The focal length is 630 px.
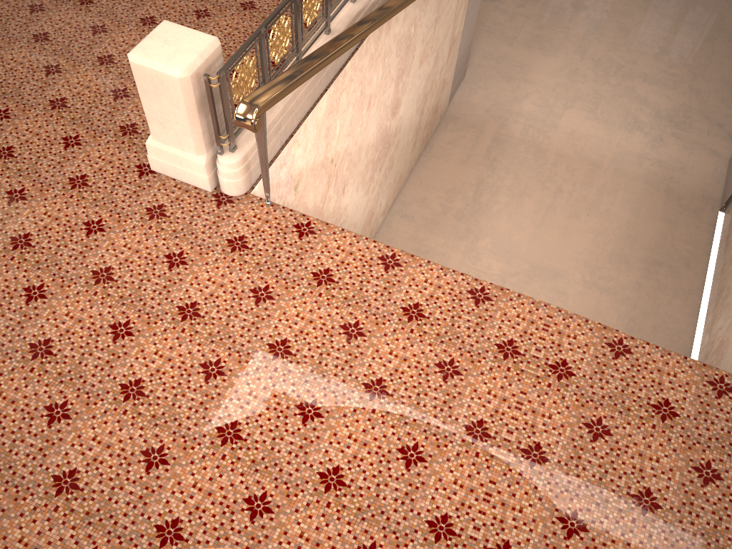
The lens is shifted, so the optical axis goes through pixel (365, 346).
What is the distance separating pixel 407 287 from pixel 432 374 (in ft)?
1.90

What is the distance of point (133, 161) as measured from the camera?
4.07 metres

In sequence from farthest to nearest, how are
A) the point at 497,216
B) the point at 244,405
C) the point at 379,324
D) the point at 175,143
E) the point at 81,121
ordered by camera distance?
the point at 497,216
the point at 81,121
the point at 175,143
the point at 379,324
the point at 244,405

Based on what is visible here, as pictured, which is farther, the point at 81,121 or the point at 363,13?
the point at 363,13

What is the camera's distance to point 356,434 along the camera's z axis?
3.18 m

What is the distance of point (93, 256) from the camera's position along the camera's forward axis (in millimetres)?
3664

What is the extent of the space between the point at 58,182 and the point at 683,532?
4.05m

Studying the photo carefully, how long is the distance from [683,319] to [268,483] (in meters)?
6.09

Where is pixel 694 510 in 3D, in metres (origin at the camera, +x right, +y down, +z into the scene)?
(1.60, 0.80, 3.07)

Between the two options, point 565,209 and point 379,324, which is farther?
point 565,209

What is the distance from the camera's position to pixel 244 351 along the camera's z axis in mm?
3395

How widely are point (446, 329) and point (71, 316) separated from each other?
2.07 metres

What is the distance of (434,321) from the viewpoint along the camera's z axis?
11.7 feet

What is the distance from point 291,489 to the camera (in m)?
3.02

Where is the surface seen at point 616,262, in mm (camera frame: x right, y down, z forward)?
(3075, -1032, 7730)

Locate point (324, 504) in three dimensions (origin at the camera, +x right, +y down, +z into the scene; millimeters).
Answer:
(-195, 748, 2990)

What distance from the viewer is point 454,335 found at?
11.5 feet

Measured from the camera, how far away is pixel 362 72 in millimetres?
5071

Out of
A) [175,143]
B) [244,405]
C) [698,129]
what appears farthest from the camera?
[698,129]

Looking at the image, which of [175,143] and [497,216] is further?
[497,216]

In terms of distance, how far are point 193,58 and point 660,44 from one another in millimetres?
9384

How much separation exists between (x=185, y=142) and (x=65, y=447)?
73.3 inches

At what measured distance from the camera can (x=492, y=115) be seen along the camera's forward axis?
901cm
